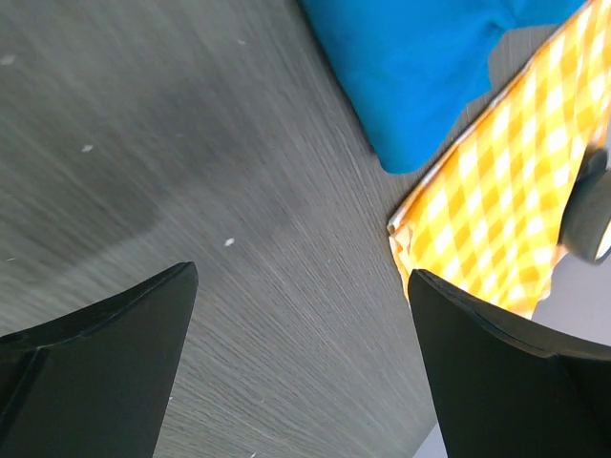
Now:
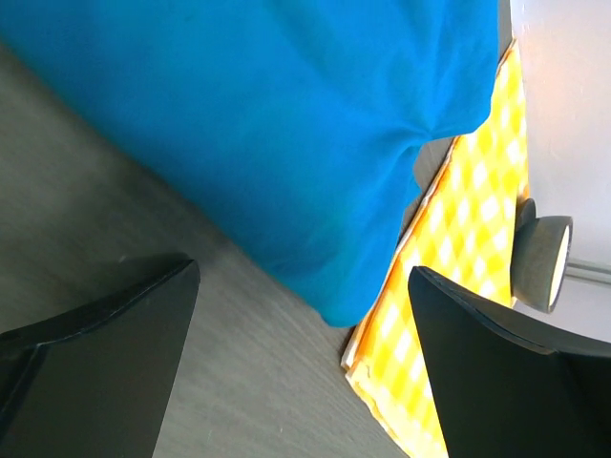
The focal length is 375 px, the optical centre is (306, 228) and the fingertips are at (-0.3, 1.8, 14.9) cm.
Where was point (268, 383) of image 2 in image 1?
[327, 210]
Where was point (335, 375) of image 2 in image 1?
[380, 236]
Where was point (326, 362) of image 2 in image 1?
[375, 219]
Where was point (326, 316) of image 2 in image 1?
[383, 161]
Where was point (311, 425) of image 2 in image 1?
[352, 271]
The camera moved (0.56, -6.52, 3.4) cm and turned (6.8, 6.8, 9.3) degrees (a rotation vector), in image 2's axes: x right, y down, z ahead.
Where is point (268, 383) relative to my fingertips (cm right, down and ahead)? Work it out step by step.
Same point in image 1: (327, 210)
Lens distortion: small
Corrected for the turn = (327, 210) rotated by (-6.8, -6.8, -9.3) degrees = (283, 255)
Parallax in y = 255 - 383 = -128 px
Pixels from centre = 255 - 228 = 27 px
Depth = (focal length * move down - pixels from centre * move ahead) / parallax = (375 * (-6.52) - 27 * 3.4) / (-128) = (-2445 - 91.8) / (-128) = -2536.8 / (-128) = 19.8 cm
Right of the camera = (x - centre x) * depth / focal length = (268 - 306) * 19.8 / 375 = -2.0 cm
Down from the camera = (y - centre y) * depth / focal length = (383 - 228) * 19.8 / 375 = 8.2 cm
Offset = (right, down, depth) - fingertips = (-2.0, 8.2, 19.8) - (-0.3, 1.8, 14.9) = (-1.7, 6.4, 4.9) cm
Between the fingers? no
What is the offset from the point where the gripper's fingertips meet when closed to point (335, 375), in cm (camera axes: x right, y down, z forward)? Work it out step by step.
Same point in image 1: (380, 236)
Lens distortion: small
Corrected for the turn = (380, 236) rotated by (-6.8, -6.8, -9.3) degrees = (339, 272)
Parallax in y = 272 - 375 = -103 px
Pixels from centre = 272 - 228 = 44 px
Depth = (focal length * move down - pixels from centre * move ahead) / parallax = (375 * (-6.52) - 44 * 3.4) / (-103) = (-2445 - 149.6) / (-103) = -2594.6 / (-103) = 25.2 cm
Right of the camera = (x - centre x) * depth / focal length = (335 - 306) * 25.2 / 375 = 1.9 cm
Down from the camera = (y - centre y) * depth / focal length = (375 - 228) * 25.2 / 375 = 9.9 cm
Offset = (right, down, depth) - fingertips = (1.9, 9.9, 25.2) - (-0.3, 1.8, 14.9) = (2.2, 8.1, 10.3) cm
Between the fingers? no
